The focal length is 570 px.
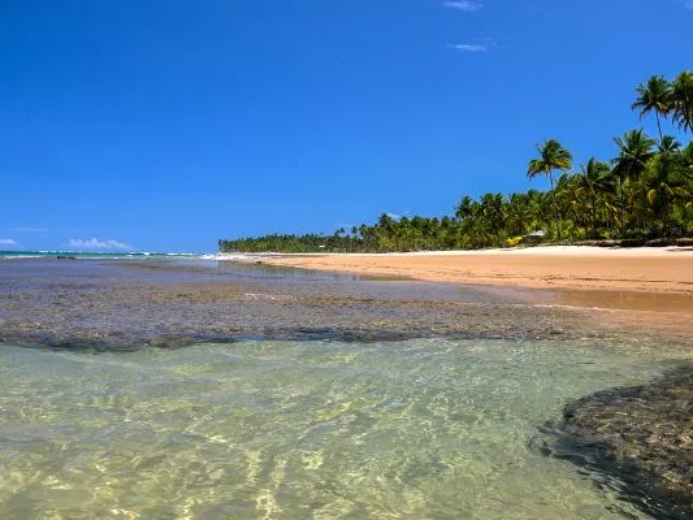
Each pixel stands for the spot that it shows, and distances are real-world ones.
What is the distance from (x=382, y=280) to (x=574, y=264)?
1253 centimetres

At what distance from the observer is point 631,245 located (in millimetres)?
45555

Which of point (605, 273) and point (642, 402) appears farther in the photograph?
point (605, 273)

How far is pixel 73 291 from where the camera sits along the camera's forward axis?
17.8m

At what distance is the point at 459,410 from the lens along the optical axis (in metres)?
4.63

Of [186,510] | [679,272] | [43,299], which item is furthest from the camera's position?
[679,272]

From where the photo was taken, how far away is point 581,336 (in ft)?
27.8

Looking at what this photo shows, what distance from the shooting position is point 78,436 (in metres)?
3.95

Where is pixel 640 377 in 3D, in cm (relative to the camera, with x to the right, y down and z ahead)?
(301, 121, 567)

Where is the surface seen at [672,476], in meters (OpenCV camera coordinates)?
(1.87, 1.24, 3.16)

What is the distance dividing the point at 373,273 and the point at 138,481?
30.2 metres

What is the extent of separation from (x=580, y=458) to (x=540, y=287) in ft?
56.6

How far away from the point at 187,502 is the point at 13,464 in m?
1.23

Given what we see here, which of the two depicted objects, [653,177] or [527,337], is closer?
[527,337]

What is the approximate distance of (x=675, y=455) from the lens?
347 cm

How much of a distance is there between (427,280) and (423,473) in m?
22.9

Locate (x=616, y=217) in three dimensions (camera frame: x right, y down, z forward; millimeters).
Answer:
(34410, -5362, 70546)

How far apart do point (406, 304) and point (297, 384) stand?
8.59 meters

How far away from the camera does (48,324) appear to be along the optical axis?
31.8 feet

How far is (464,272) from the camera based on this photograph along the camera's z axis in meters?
30.6

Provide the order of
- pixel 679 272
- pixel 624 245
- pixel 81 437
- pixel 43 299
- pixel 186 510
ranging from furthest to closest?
pixel 624 245
pixel 679 272
pixel 43 299
pixel 81 437
pixel 186 510

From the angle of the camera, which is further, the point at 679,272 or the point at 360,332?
the point at 679,272

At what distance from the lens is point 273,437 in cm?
395
